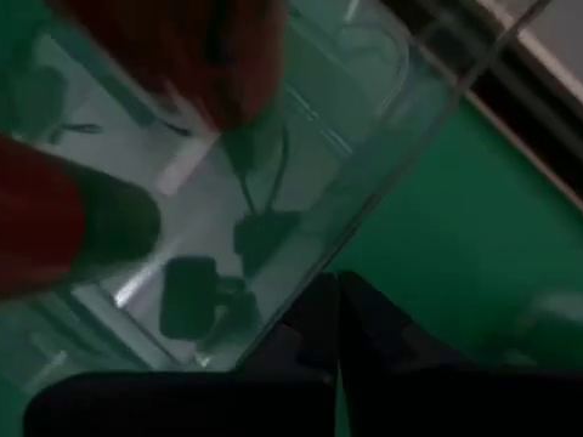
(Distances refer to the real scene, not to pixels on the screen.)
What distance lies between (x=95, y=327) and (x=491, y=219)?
0.618ft

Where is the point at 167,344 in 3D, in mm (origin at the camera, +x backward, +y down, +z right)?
(-177, 57, -56)

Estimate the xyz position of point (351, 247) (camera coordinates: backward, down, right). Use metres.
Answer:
(-0.182, 0.013, 0.028)

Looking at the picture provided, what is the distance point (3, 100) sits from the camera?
0.175 meters

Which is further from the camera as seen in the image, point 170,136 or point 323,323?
point 170,136

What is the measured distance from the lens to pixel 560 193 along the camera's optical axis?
0.620 feet

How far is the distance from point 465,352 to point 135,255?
15.4 centimetres

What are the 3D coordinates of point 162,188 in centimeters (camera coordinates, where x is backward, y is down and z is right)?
(-17.8, -1.3, -5.8)

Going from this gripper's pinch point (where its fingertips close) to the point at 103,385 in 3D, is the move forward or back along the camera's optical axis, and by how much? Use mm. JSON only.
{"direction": "back", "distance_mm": 74}

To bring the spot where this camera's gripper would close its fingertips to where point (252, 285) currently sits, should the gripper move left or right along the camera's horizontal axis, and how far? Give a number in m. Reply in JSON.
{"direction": "left", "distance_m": 0.027}

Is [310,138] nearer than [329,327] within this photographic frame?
No

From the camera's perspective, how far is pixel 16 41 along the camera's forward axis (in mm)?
176

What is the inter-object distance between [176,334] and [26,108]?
122mm

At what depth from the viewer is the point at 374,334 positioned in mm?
70

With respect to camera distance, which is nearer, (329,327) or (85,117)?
(329,327)

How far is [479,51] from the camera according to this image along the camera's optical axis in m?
0.184

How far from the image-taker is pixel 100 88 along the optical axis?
17.7 centimetres

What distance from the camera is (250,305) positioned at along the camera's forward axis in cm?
18.0

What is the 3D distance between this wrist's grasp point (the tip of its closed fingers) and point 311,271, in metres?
0.073

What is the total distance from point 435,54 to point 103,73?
0.153 metres

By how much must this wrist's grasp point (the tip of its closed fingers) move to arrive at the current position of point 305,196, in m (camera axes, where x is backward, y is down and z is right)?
(-0.073, -0.029, -0.003)

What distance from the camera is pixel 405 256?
183mm

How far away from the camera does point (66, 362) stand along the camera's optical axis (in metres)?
0.173

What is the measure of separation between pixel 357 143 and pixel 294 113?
32 millimetres

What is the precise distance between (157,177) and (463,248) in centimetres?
14.5
